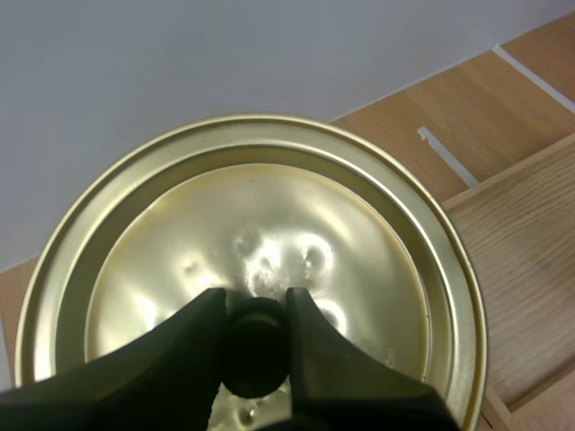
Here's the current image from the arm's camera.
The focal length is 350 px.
Question: Quick one: depth of pixel (17, 317) in m?
Answer: 0.302 m

Question: What's the distance from my viewpoint to the black knob in m?
Answer: 0.110 m

Question: Please report the distance between the lens and pixel (172, 277). (in m)
Answer: 0.136 m

